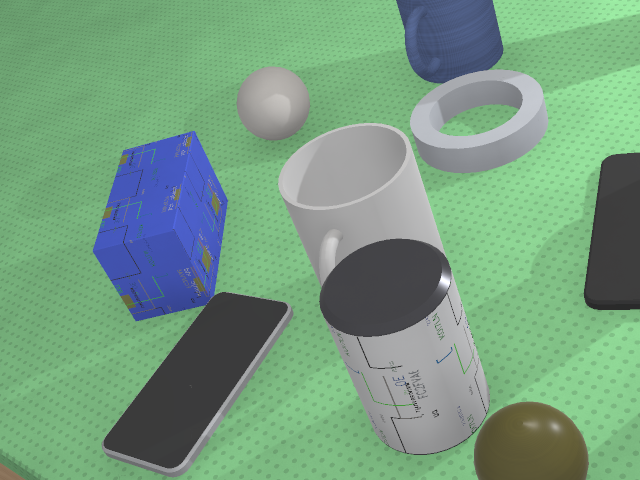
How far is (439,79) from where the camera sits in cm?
85.9

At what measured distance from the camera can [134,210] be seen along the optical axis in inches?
28.26

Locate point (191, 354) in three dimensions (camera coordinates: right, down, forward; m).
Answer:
(-0.091, 0.081, 0.679)

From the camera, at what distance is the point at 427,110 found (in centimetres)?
79.1

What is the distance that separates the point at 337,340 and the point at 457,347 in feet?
0.213

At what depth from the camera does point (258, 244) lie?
2.514ft

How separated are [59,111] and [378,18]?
1.209 feet

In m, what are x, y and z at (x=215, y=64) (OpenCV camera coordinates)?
(-0.112, -0.189, 1.035)

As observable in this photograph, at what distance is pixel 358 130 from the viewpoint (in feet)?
2.121

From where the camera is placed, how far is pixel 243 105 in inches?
33.14

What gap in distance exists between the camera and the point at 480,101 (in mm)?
812

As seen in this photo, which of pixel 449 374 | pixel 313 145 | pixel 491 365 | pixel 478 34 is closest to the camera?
pixel 449 374

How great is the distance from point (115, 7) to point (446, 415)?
89.0cm

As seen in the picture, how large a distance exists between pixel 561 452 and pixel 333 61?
1.865ft

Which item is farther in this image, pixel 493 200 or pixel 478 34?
pixel 478 34

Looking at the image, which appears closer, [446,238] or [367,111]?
[446,238]

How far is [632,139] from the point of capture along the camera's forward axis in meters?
0.718
